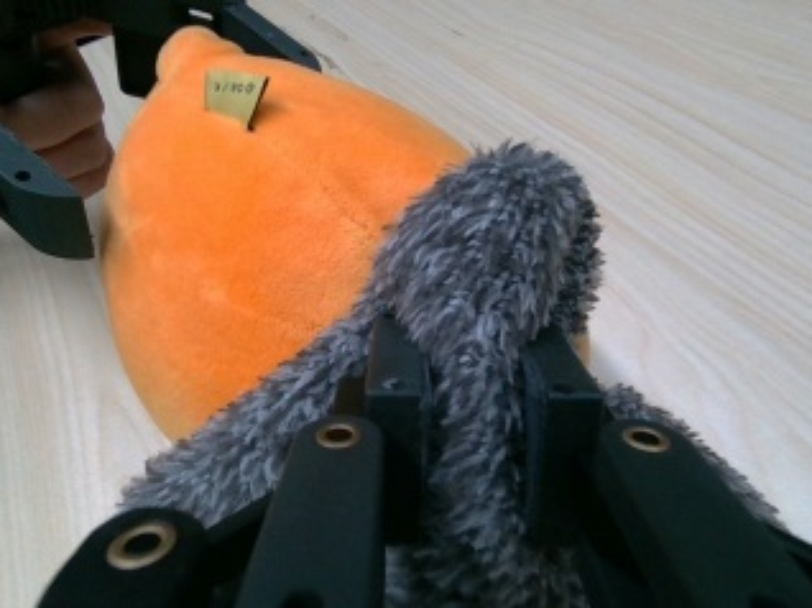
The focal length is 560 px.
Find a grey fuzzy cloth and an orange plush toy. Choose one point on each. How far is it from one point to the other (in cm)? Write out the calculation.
Grey fuzzy cloth: at (483, 274), depth ≈ 8.5 cm
Orange plush toy: at (254, 210), depth ≈ 13.3 cm
Difference across the image ≈ 5.1 cm
Depth difference = 13.3 - 8.5 = 4.8 cm
Distance = √(difference across the image² + depth difference²) = √(5.1² + 4.8²) = 7.0 cm
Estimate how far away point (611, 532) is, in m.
0.064
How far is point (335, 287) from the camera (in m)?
0.118
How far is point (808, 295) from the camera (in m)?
0.201
